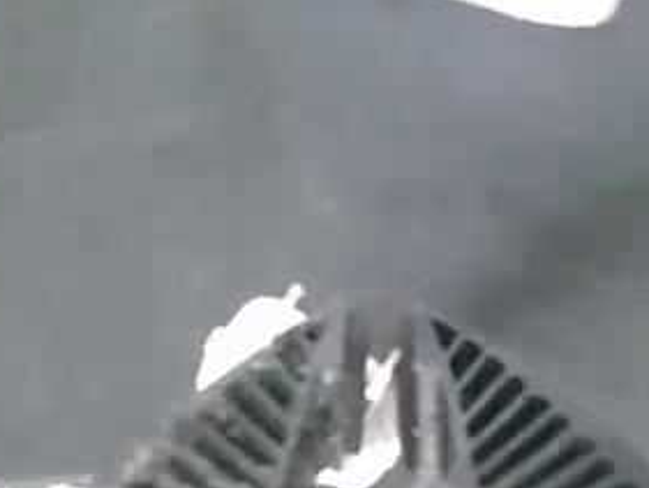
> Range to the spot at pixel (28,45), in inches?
6.8 inches
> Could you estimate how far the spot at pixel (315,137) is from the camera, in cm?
17.2 centimetres
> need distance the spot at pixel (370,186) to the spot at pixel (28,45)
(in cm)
5.9 centimetres
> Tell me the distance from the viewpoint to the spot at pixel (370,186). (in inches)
6.9 inches
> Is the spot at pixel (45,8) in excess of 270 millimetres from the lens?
no
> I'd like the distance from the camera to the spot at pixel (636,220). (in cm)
17.1 centimetres
